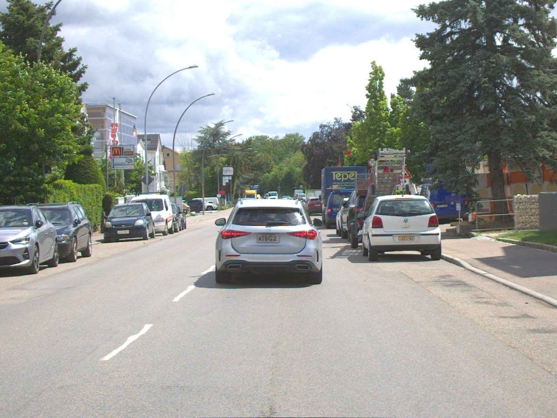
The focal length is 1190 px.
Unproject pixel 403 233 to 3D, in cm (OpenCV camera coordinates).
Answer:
(277, 53, 2646)

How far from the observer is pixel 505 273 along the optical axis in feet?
73.0

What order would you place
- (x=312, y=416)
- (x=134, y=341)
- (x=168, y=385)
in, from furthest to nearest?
(x=134, y=341), (x=168, y=385), (x=312, y=416)

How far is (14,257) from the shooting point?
78.5 ft

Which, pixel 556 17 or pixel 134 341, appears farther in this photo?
pixel 556 17

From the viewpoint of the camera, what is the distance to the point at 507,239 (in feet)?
111

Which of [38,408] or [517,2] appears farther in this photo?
[517,2]

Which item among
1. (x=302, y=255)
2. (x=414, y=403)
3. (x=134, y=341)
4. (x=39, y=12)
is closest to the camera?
(x=414, y=403)

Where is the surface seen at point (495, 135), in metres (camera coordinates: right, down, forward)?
(8.07, -2.72, 44.35)

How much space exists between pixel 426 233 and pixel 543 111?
15.7 meters

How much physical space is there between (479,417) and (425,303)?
8.48 m

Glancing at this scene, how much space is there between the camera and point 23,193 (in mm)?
42354

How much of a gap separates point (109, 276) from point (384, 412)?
51.4 feet

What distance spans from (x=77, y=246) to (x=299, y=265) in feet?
34.9

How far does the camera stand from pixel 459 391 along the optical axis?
948 cm

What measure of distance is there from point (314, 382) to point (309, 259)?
29.8 feet

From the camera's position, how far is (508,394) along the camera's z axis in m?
9.16

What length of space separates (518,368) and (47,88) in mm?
34899

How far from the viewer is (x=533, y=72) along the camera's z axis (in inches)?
1599

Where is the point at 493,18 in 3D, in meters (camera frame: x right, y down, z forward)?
(7.24, -6.34, 40.03)

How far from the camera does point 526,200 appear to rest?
3679 centimetres

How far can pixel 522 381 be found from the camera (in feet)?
32.5

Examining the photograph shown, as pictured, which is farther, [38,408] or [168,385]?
[168,385]
